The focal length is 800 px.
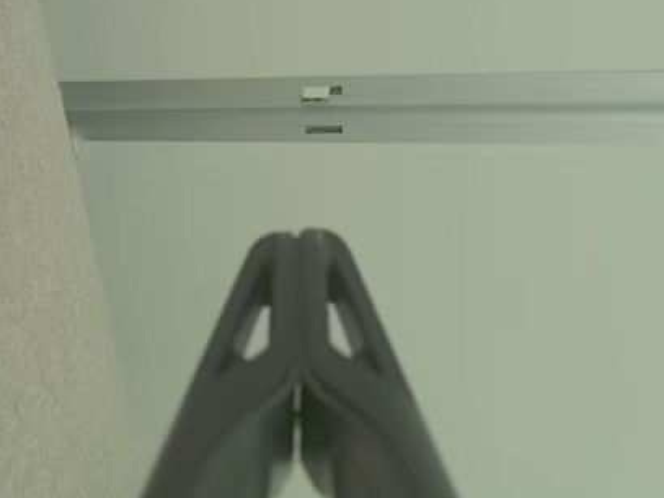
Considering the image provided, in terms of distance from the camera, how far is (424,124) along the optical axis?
0.68m

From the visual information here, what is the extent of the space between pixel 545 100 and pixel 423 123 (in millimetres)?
100

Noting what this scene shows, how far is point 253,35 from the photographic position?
64.2 cm

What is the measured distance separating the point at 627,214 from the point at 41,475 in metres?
0.55

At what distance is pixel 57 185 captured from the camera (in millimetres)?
393

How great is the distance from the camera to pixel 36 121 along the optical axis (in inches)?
14.45

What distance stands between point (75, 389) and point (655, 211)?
20.62 inches

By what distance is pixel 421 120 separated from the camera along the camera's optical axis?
0.68 meters

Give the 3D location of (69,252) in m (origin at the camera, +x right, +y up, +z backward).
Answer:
(-0.136, -0.002, -0.405)

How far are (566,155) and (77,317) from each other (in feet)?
1.46

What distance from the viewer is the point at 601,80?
0.65 m

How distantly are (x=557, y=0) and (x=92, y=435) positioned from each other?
0.45m

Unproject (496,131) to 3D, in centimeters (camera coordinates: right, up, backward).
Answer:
(13.9, 9.9, -68.0)

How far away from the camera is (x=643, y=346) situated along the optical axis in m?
0.80

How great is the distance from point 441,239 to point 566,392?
0.22m

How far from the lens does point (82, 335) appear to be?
42.5 centimetres

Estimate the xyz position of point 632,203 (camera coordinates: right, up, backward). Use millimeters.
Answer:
(261, 40, -711)

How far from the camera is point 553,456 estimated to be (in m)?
0.88
